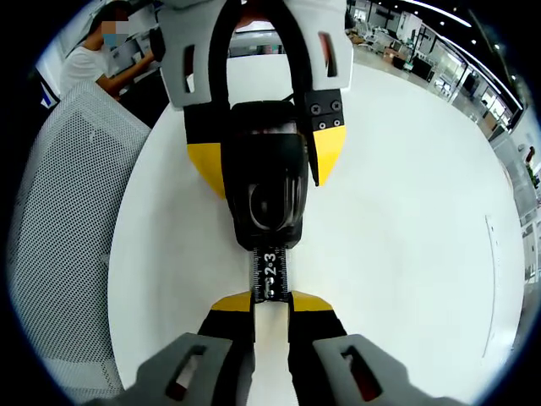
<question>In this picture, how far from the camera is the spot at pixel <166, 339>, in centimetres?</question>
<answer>Close to 10.5 centimetres.</answer>
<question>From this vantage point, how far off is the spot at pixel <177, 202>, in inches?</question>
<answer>Approximately 6.2 inches.</answer>
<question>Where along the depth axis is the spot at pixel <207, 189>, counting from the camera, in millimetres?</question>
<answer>Approximately 163 millimetres.</answer>
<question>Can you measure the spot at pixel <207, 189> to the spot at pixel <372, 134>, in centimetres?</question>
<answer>About 21.3 centimetres apart.</answer>
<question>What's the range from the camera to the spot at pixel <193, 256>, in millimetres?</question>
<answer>That's 137 millimetres.</answer>
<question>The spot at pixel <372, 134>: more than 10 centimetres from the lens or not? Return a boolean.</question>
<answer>True</answer>
